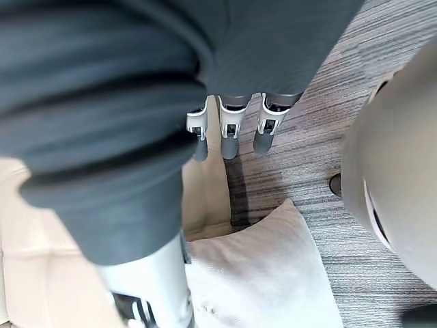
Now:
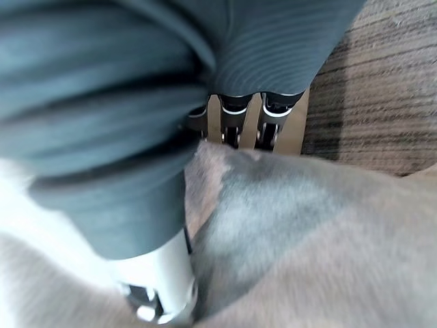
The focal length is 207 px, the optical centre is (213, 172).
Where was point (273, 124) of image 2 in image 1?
on the gripper
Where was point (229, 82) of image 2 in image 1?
on the gripper
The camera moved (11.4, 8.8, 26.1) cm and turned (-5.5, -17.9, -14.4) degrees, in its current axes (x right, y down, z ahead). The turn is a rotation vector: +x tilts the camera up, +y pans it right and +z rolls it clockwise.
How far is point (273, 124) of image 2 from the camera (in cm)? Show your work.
Same point in image 1: it moves with the camera, so can't triangulate
Estimated depth ≈ 14.5 cm
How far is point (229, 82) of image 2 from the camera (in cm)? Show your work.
Same point in image 1: it moves with the camera, so can't triangulate
Estimated depth ≈ 8.5 cm
